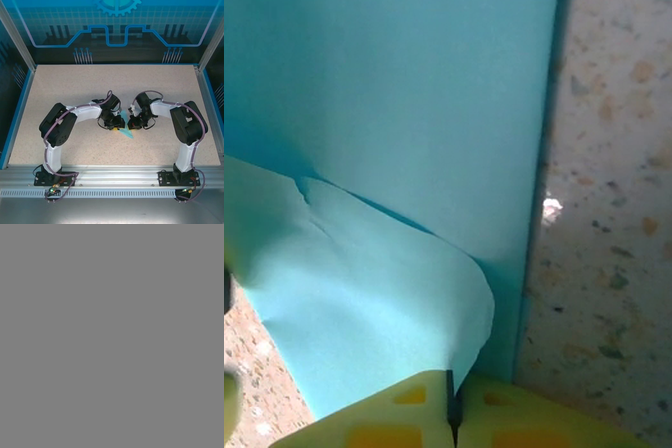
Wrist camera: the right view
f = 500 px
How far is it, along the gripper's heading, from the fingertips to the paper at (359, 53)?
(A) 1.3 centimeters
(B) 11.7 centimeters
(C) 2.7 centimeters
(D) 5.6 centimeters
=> A
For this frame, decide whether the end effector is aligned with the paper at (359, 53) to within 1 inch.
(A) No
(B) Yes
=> A
